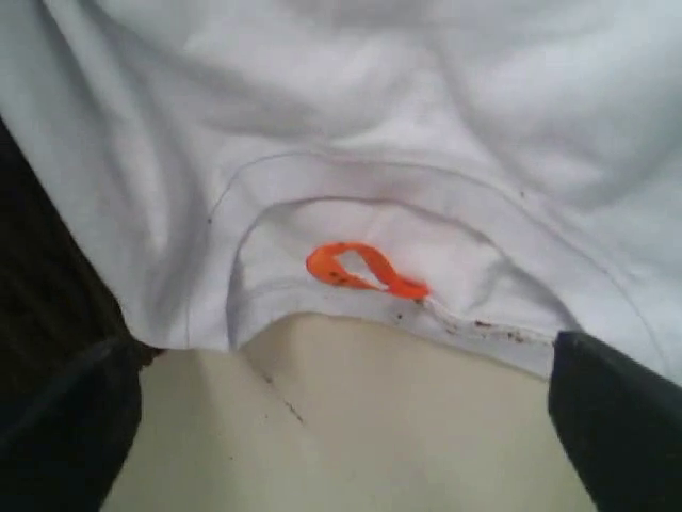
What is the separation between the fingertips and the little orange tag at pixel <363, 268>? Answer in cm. 9.4 cm
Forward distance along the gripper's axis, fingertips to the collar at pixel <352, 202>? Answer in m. 0.093 m
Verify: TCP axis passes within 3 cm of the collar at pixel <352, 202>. Yep
